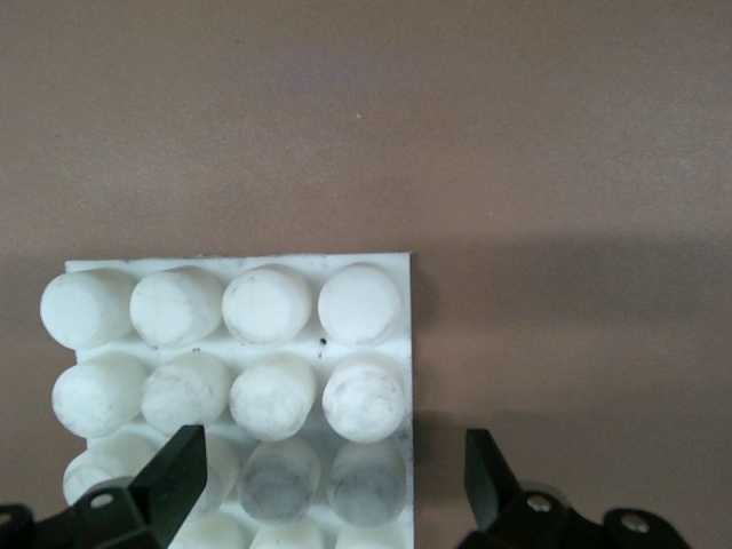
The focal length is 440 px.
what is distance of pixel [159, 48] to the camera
15.5cm from the camera.
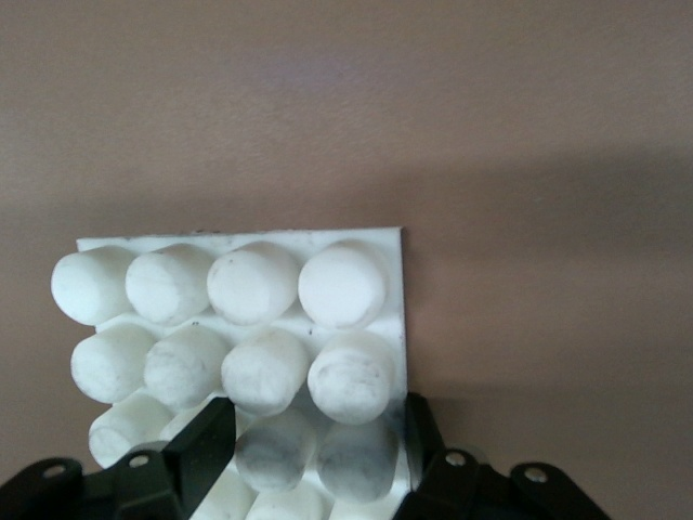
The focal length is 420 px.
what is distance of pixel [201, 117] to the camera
14.6cm from the camera.
